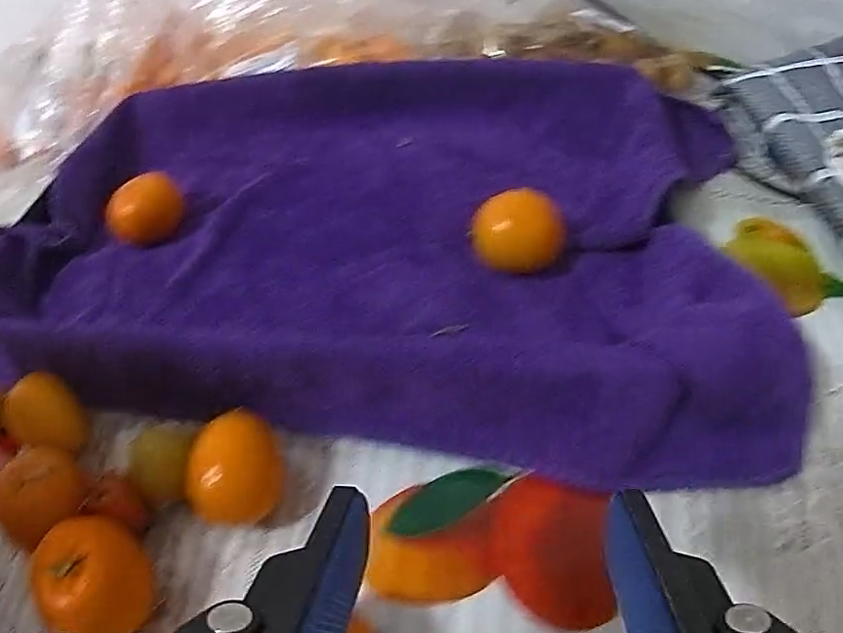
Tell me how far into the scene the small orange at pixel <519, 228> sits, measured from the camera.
Roughly 22.5 centimetres from the viewpoint.
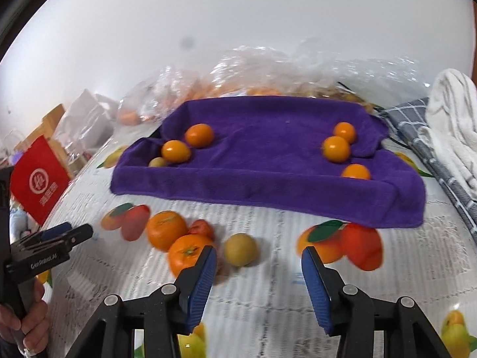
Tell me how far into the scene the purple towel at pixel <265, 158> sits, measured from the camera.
Roughly 25.3 centimetres from the viewpoint.
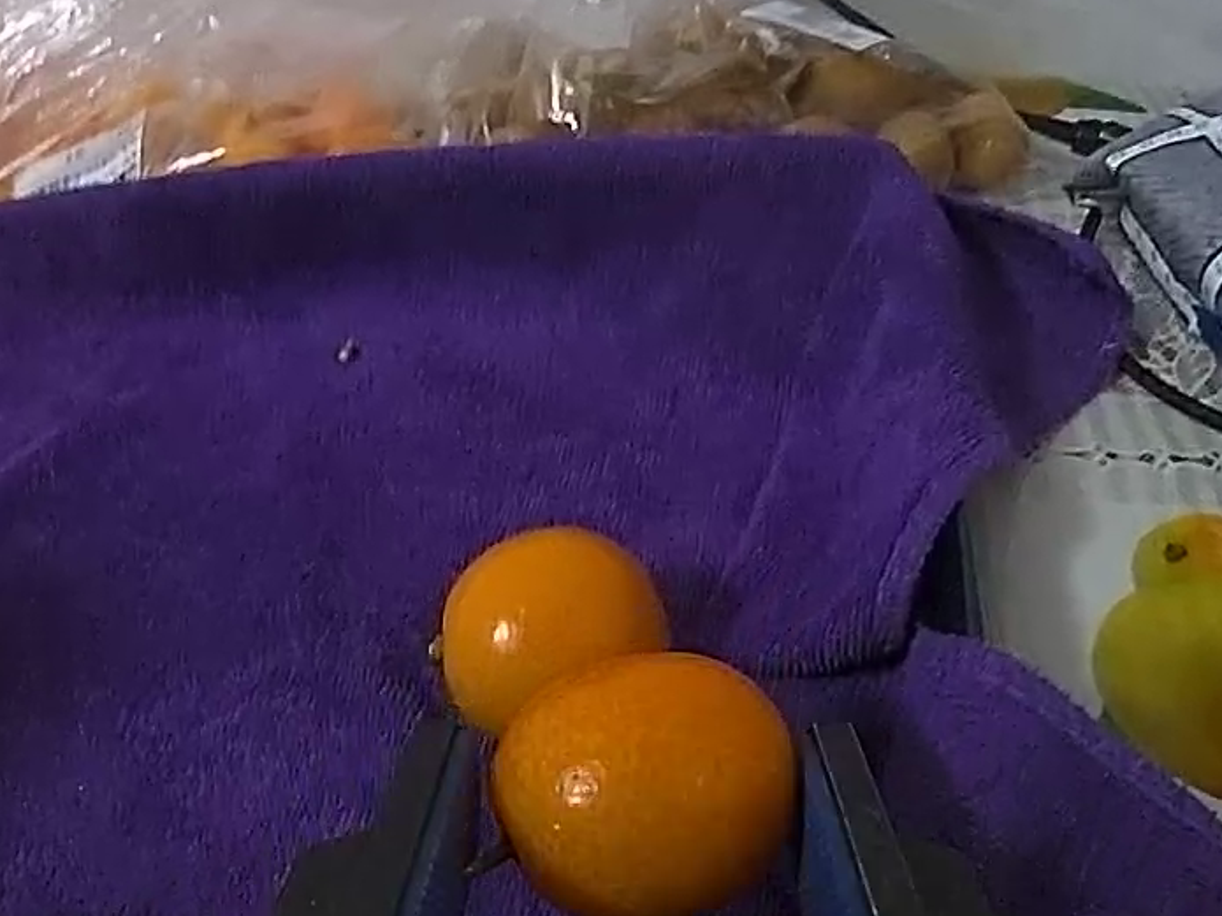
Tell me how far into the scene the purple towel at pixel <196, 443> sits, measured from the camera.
Roughly 22.8 centimetres from the viewpoint.
